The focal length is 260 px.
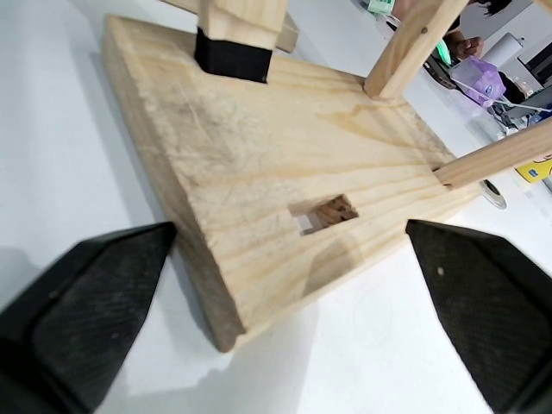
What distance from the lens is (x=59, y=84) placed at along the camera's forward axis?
0.354 feet

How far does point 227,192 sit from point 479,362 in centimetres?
8.2

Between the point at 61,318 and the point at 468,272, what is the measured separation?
0.093 m

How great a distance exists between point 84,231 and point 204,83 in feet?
0.266

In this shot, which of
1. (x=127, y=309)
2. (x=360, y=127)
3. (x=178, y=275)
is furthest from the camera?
(x=360, y=127)

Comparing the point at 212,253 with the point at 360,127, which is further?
the point at 360,127

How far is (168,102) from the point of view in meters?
0.105

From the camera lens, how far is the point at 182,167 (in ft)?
0.277

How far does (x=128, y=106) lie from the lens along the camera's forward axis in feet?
0.361

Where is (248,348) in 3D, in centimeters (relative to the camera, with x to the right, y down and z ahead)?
(-1.0, 4.5, 9.1)

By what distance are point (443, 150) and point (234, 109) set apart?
0.209 metres

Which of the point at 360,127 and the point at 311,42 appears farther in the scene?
the point at 311,42

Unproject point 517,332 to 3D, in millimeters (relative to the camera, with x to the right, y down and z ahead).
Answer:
(49, 23, 53)

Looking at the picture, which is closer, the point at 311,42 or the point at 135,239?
the point at 135,239

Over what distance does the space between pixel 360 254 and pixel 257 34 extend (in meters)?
0.113

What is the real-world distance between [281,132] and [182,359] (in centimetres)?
9.4

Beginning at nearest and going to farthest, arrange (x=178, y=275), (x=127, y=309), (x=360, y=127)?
(x=127, y=309) < (x=178, y=275) < (x=360, y=127)

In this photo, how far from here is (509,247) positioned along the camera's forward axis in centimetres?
6.3

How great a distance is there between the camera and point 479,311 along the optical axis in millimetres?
64

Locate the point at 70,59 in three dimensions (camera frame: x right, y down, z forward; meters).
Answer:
(-0.094, -0.073, 0.118)

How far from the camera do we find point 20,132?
0.091 metres

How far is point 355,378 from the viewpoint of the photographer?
0.342ft

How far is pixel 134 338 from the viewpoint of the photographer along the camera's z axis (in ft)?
0.254
